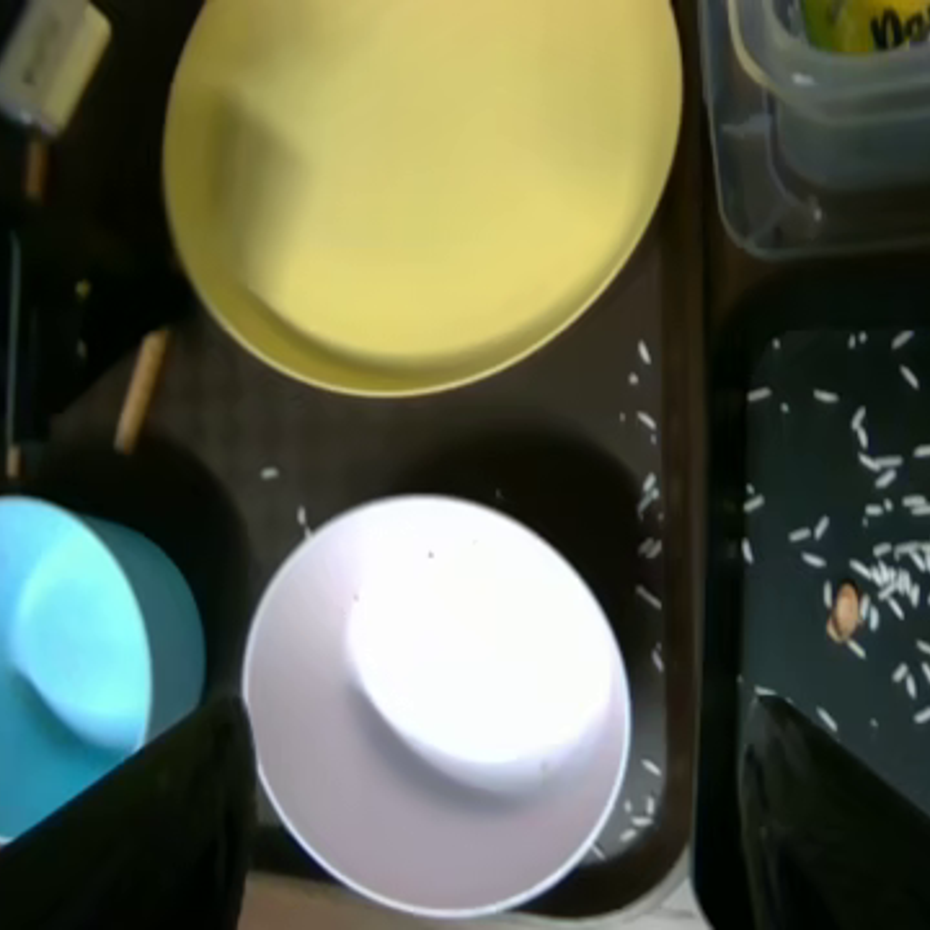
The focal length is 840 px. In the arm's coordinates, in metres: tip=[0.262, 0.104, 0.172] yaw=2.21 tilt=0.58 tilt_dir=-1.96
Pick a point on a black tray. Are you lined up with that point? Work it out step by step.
Black tray: pixel (781, 450)
Going straight down, the gripper lands at: (670, 607)
Offset right in the image ≈ 0.034 m
Offset up in the image ≈ 0.049 m
Image right, in the arm's axes = (cos(yaw), sin(yaw)) = (cos(2.21), sin(2.21)) = (-0.597, 0.803)
Image up, in the arm's axes = (-sin(yaw), cos(yaw)) = (-0.803, -0.597)
Move = offset right * image right + offset up * image up = 0.034 * (-0.597, 0.803) + 0.049 * (-0.803, -0.597) = (-0.060, -0.002) m
New position = tip + move = (0.262, 0.104) + (-0.060, -0.002) = (0.202, 0.102) m
Length of the move = sqrt((-0.060)^2 + (-0.002)^2) = 0.060 m
Lined up (within 0.02 m)? 0.060 >= 0.02, so no
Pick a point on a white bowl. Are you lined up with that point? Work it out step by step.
White bowl: pixel (435, 675)
Going straight down, the gripper lands at: (670, 607)
Offset right in the image ≈ -0.078 m
Offset up in the image ≈ -0.027 m
Image right, in the arm's axes = (cos(yaw), sin(yaw)) = (cos(2.21), sin(2.21)) = (-0.597, 0.803)
Image up, in the arm's axes = (-sin(yaw), cos(yaw)) = (-0.803, -0.597)
Move = offset right * image right + offset up * image up = -0.078 * (-0.597, 0.803) + (-0.027) * (-0.803, -0.597) = (0.068, -0.047) m
New position = tip + move = (0.262, 0.104) + (0.068, -0.047) = (0.330, 0.057) m
Length of the move = sqrt(0.068^2 + (-0.047)^2) = 0.083 m
Lined up (within 0.02 m)? 0.083 >= 0.02, so no
